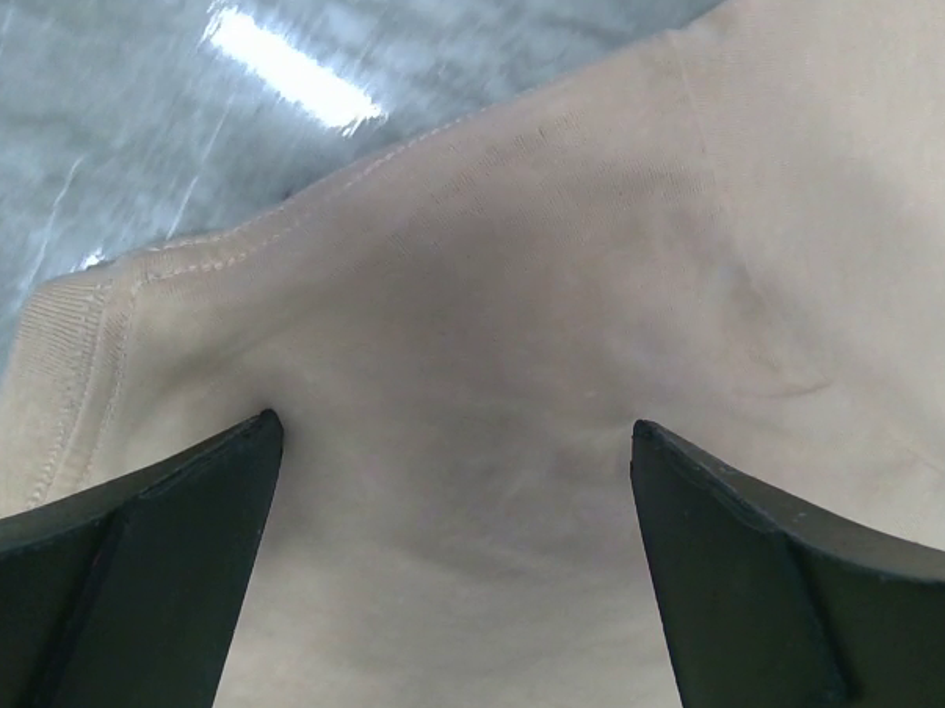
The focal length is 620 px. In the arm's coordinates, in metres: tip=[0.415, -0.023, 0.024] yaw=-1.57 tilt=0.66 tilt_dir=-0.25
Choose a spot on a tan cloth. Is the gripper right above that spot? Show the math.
Tan cloth: at (715, 237)
Where the gripper would land: (443, 407)
Offset right in the picture ≈ 0.072 m
Offset up in the picture ≈ 0.046 m
Picture right, in the arm's axes = (cos(yaw), sin(yaw)) = (cos(-1.57), sin(-1.57)) = (0.001, -1.000)
Picture up, in the arm's axes = (-sin(yaw), cos(yaw)) = (1.000, 0.001)
Move = offset right × picture right + offset up × picture up = 0.072 × (0.001, -1.000) + 0.046 × (1.000, 0.001) = (0.046, -0.072) m
Target = tip + move = (0.415, -0.023) + (0.046, -0.072) = (0.461, -0.095) m
Distance to move = √(0.046² + (-0.072)²) = 0.085 m
Lined up (within 0.02 m)? 0.085 ≥ 0.02, so no
